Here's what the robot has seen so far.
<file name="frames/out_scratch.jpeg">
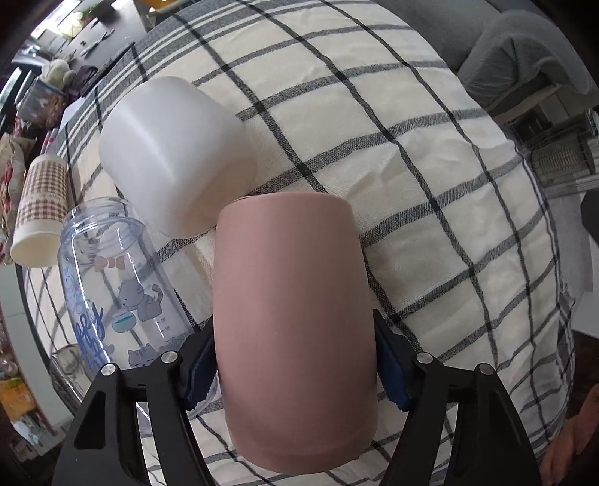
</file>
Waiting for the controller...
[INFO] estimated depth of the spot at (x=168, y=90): 75mm
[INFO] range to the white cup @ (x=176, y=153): 78mm
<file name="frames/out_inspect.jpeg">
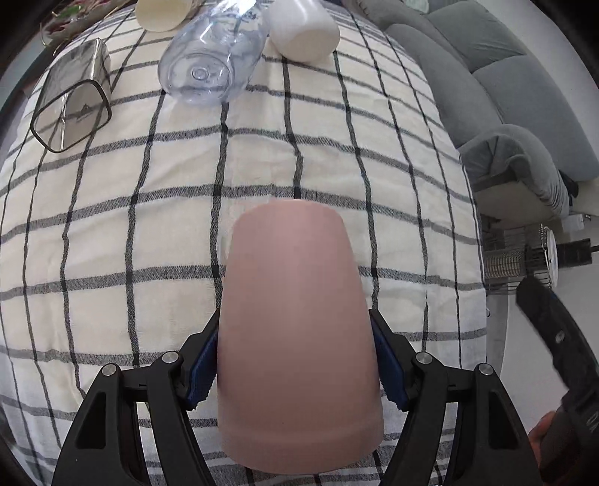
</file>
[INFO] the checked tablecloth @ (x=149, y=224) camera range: 125mm
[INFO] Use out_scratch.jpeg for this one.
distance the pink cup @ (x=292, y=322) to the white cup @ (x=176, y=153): 79mm
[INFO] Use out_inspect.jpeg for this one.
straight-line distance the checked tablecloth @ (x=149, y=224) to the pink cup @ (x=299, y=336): 118mm
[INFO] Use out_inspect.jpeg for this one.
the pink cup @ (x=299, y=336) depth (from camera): 73mm
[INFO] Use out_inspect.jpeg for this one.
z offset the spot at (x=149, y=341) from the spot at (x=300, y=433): 55mm
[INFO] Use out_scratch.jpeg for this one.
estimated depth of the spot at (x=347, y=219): 93mm
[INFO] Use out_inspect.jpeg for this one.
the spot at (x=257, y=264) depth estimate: 82mm
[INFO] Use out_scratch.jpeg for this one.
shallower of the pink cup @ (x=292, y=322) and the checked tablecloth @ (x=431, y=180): the pink cup
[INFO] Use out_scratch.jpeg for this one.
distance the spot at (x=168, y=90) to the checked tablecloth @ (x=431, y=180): 156mm
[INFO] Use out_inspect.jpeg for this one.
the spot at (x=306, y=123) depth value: 170mm
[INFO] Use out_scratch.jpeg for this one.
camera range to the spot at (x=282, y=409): 69mm
